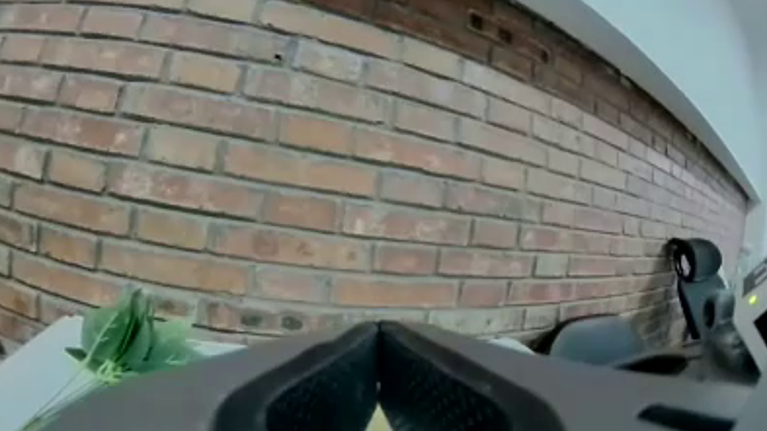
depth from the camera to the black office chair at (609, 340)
approx. 56.1 centimeters
